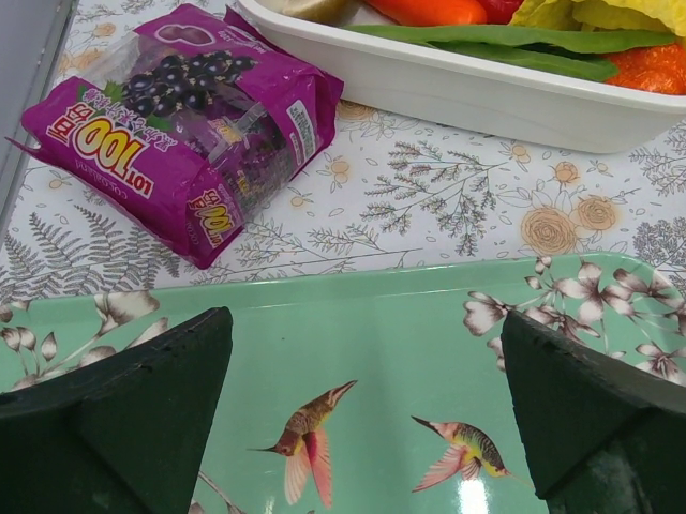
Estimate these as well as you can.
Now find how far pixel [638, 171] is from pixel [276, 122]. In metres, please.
0.27 m
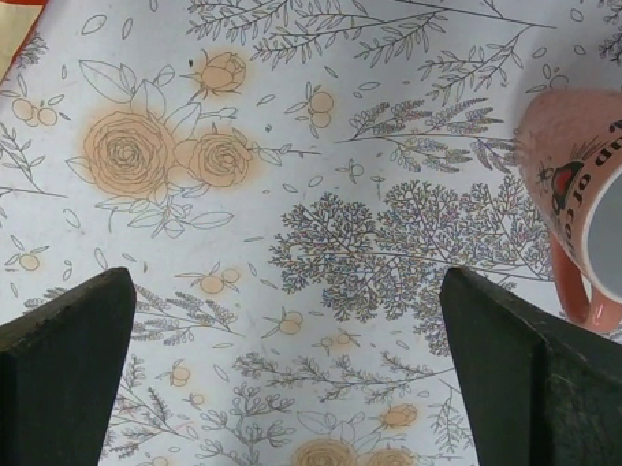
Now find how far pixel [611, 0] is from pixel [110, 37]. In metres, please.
0.21 m
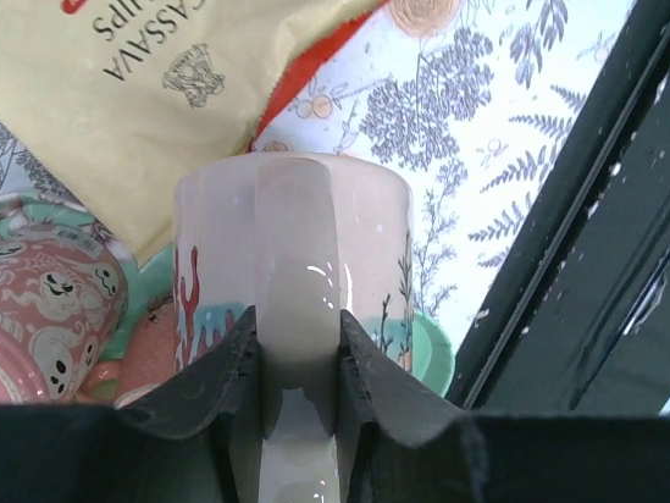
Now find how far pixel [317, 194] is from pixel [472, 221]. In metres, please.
0.21 m
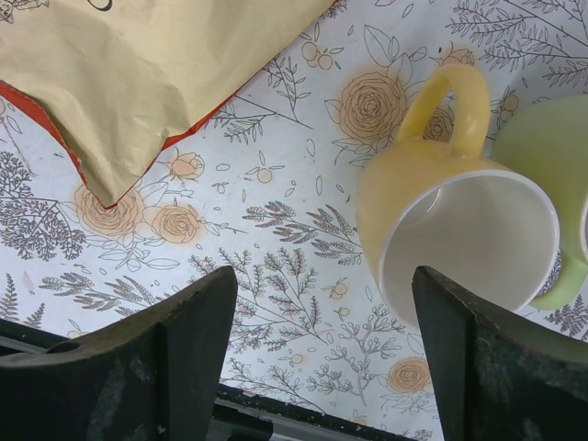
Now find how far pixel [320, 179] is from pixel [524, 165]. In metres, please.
0.12 m
